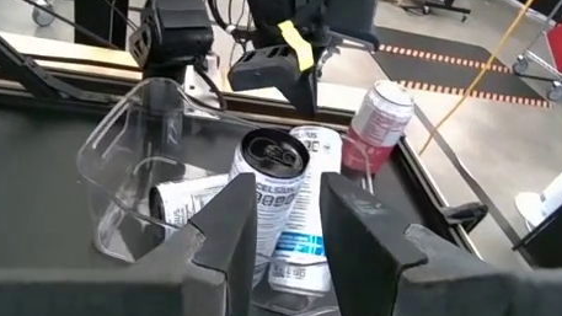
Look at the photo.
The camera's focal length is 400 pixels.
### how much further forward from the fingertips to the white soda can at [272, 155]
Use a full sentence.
Counting only the direction the gripper points, the white soda can at [272, 155] is ahead of the jaw tips by 16.5 cm.

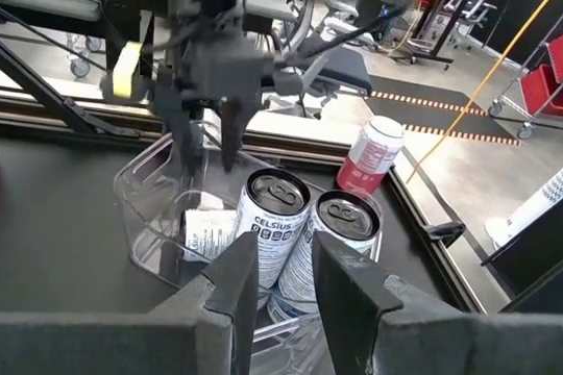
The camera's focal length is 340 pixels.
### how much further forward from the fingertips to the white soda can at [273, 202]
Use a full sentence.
Counting only the direction the gripper points, the white soda can at [273, 202] is ahead of the jaw tips by 12.2 cm.

